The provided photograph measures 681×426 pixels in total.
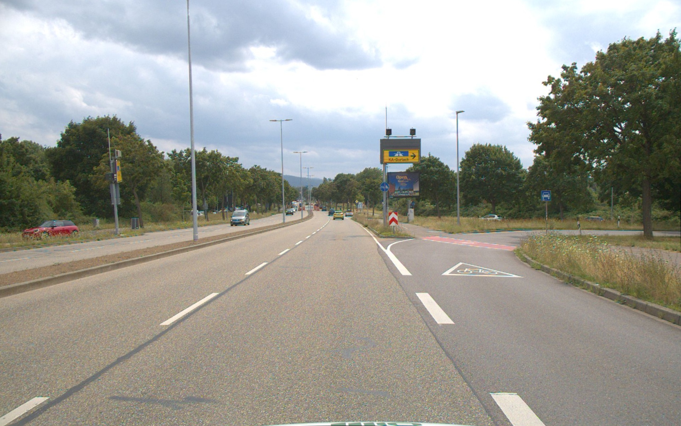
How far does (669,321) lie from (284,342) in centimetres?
566

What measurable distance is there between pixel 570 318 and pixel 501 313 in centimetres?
97

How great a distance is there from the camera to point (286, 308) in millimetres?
8931

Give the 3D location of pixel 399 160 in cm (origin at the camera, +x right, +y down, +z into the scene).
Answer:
(340, -300, 3677)

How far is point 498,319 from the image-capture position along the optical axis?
8231 millimetres

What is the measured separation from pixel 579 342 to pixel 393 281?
597cm

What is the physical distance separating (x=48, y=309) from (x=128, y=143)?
5035cm

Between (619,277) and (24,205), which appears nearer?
(619,277)

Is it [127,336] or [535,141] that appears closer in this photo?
[127,336]

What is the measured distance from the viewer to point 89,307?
8.92 meters

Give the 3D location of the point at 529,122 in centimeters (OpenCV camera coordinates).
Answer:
(1391, -631, 4342)

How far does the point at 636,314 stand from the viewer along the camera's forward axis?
872 centimetres

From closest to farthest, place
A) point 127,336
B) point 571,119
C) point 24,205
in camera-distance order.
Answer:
point 127,336 → point 571,119 → point 24,205

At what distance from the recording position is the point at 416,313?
339 inches

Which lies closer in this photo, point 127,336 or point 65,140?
point 127,336

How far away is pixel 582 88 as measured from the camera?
36.2m

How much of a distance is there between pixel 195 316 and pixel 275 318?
1.16m

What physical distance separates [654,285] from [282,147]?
51236mm

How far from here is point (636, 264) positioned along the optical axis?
414 inches

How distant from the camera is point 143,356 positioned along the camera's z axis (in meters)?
5.95

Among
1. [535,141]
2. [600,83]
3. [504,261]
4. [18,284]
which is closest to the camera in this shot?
[18,284]

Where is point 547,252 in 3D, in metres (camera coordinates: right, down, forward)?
(6.28, 1.27, 17.90)

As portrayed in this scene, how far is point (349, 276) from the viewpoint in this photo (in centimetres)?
1338
